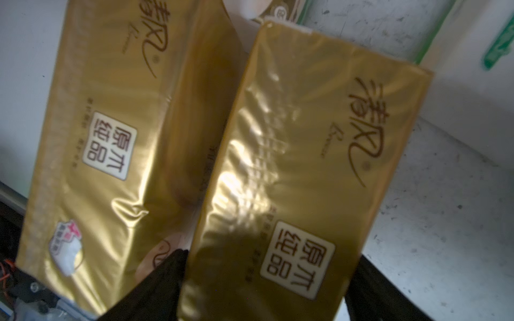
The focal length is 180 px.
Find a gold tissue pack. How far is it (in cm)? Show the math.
Location: (324, 114)
Endpoints: (215, 164), (373, 219)
Size in pixels = √((373 − 215)² + (219 − 164)²) = 167 px
Actual size ≈ 6.4 cm
Depth = focal length × actual size / size in pixels = 180 × 6.4 / 167 = 6.9 cm
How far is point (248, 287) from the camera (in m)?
0.07
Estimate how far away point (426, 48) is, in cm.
13.8
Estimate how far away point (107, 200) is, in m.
0.09
